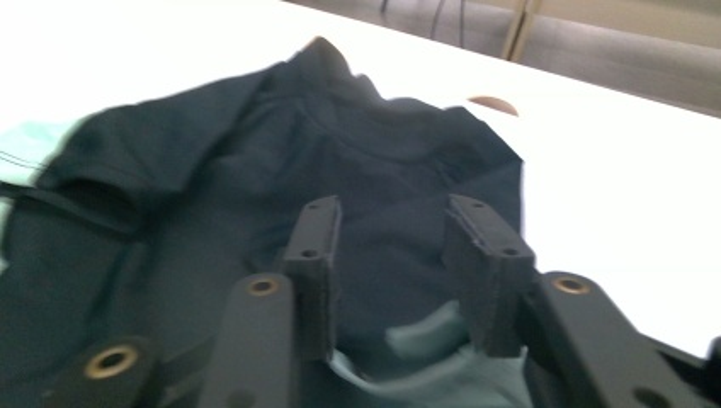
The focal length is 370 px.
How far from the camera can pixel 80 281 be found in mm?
177

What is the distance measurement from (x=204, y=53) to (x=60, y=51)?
131 millimetres

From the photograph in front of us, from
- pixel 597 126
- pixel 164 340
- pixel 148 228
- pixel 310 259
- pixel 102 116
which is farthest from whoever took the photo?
pixel 597 126

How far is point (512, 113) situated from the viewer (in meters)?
0.304

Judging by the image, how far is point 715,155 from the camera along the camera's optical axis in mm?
275

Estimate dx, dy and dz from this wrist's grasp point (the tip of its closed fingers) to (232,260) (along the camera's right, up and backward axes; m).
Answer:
(-0.075, -0.023, -0.078)

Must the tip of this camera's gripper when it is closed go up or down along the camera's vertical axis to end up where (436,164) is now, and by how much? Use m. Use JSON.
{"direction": "up", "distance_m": 0.031}

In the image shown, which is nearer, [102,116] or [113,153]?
[113,153]

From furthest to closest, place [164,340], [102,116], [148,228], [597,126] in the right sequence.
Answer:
[597,126] → [102,116] → [148,228] → [164,340]

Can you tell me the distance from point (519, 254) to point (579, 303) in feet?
0.045

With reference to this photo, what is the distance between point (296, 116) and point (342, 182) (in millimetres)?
70

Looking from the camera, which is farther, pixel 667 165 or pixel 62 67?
pixel 62 67

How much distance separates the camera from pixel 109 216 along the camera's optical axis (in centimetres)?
17.8

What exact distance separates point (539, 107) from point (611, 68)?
149.6 cm

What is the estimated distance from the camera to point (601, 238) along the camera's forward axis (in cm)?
20.6

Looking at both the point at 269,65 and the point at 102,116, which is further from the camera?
the point at 269,65

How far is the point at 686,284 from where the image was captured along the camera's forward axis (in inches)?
7.45

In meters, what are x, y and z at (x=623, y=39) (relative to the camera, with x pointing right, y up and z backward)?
(1.122, 0.697, -1.561)

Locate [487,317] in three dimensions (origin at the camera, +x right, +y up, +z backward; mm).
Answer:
(26, -23, -74)

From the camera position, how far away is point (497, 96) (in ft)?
1.042

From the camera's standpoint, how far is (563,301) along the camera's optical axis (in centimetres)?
6.2

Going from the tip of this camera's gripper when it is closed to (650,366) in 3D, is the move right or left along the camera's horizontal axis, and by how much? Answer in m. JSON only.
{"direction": "right", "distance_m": 0.030}

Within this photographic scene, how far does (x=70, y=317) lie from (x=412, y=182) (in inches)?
7.18

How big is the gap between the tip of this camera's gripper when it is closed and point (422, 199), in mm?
98

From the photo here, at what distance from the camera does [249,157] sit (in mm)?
227

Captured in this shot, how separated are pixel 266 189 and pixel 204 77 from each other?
146 mm

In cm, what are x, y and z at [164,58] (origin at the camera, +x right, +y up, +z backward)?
(-16.9, 12.5, -31.7)
